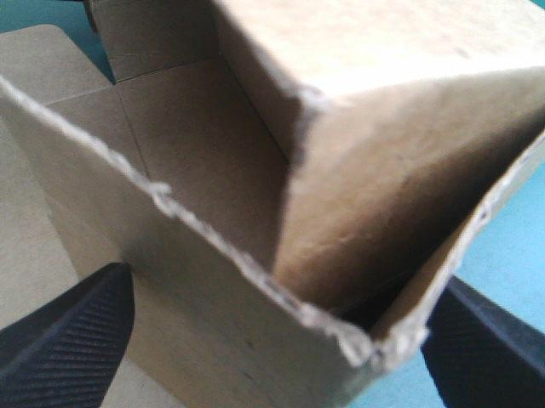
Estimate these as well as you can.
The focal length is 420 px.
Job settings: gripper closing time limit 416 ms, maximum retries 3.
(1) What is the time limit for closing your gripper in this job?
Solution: 416 ms
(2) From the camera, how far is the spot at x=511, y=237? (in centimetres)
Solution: 28.1
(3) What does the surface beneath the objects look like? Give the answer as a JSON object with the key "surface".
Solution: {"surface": "plain blue-teal surface"}
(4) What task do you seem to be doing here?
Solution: Handling or folding a piece of cardboard
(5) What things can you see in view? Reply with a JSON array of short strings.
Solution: ["brown cardboard box or folded cardboard", "two dark gripper fingers", "blue-teal surface"]
